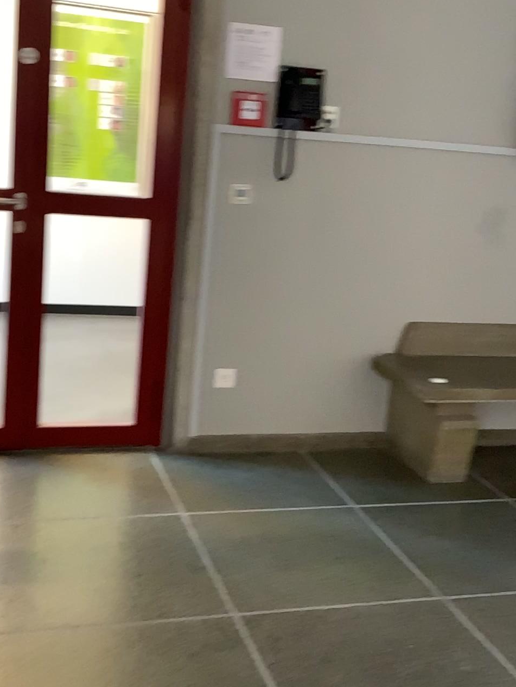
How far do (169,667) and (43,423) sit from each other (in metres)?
1.63

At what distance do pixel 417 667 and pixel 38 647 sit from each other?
40.4 inches

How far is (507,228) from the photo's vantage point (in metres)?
4.07

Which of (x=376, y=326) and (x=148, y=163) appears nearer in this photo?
(x=148, y=163)

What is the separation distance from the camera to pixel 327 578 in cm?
285

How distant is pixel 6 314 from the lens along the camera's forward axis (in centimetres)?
346

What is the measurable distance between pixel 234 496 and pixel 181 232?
111 centimetres

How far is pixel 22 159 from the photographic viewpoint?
133 inches

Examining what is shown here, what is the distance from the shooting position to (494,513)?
11.4 ft

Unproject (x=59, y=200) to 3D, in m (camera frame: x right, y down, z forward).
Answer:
(-0.81, -0.58, 3.49)

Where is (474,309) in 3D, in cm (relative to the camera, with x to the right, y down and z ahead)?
(103, -16, 413)

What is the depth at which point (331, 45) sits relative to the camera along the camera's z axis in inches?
142

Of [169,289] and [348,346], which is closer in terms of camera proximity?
[169,289]

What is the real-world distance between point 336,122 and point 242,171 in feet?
1.52

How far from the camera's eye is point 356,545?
10.2 ft

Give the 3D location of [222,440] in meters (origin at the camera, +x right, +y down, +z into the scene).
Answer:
(-0.16, 0.43, 3.89)

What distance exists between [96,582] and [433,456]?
1581mm

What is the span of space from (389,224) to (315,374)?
756 mm

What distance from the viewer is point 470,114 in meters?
3.88

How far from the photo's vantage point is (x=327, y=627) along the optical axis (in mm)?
2566

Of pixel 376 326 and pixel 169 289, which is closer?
pixel 169 289
